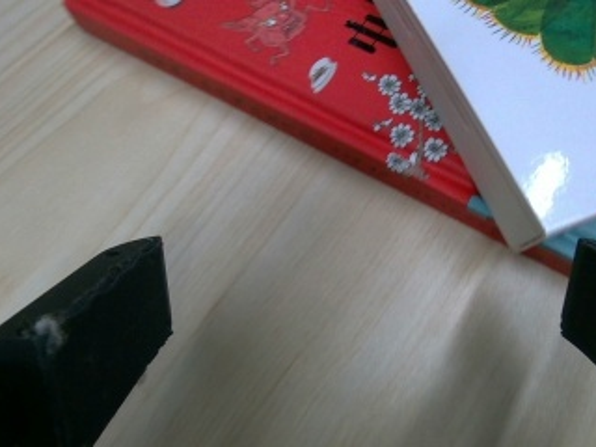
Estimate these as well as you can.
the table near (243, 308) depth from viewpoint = 10.9 cm
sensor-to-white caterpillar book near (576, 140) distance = 9.7 cm
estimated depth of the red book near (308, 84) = 12.1 cm
